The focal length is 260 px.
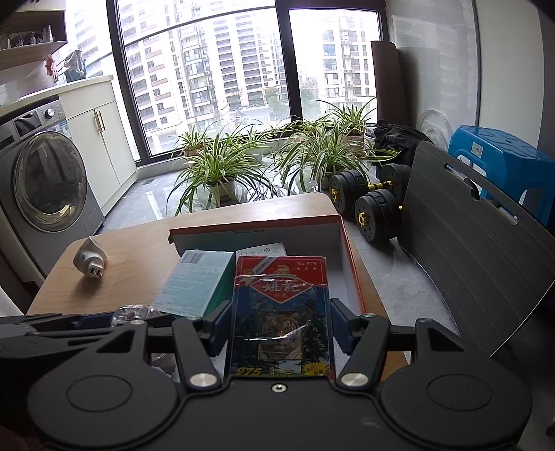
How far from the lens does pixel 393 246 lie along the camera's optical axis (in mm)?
882

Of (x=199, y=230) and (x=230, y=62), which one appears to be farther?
(x=230, y=62)

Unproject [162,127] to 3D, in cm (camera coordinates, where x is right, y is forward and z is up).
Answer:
(-89.0, 169.6, 89.0)

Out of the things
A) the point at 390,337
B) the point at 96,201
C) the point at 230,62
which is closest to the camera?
the point at 390,337

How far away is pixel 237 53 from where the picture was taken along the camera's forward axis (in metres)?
1.415

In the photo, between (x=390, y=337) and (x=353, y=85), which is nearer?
(x=390, y=337)

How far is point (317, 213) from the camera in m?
0.410

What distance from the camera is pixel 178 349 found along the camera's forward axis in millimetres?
70

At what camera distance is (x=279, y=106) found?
1.674m

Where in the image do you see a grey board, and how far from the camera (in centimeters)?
(468,243), 52.6 centimeters

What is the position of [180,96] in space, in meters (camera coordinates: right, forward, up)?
(-0.715, 1.566, 1.070)

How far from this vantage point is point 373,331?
0.081m

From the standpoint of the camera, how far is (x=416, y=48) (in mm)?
1045

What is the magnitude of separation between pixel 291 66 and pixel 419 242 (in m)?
1.447

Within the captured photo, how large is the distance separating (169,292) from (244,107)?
68.60 inches

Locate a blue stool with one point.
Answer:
(503, 149)

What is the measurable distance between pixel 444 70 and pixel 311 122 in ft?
3.034

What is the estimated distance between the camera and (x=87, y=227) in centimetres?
113.6

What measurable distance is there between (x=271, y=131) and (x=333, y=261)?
166.7 cm
